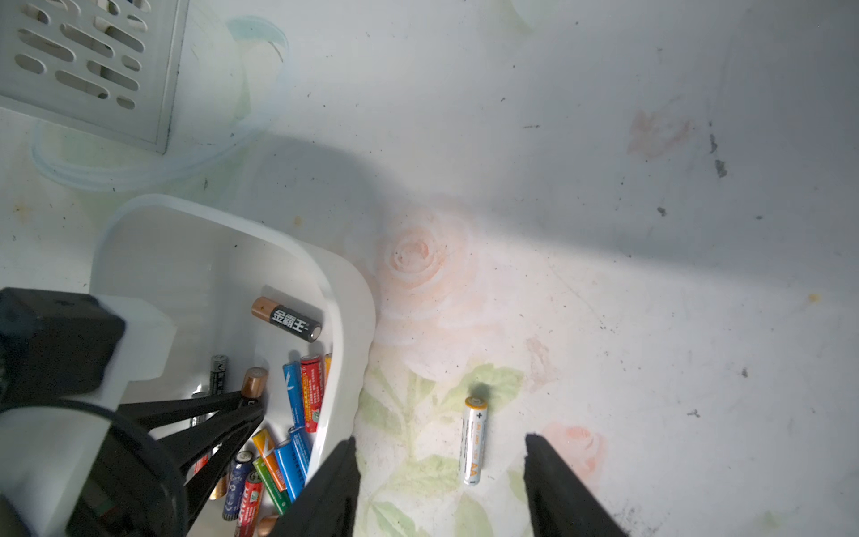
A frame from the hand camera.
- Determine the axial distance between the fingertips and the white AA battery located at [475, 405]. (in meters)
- Around 0.071m to go.
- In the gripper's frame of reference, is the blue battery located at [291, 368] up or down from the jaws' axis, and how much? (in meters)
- Move 0.064m down.
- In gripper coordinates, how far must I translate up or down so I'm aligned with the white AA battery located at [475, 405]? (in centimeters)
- Shift 6.2cm down.
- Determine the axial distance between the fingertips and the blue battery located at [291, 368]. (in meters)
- Around 0.103m to go.
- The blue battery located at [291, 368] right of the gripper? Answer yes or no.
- no
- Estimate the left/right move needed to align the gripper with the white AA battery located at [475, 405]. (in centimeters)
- Looks like 2.6cm right.
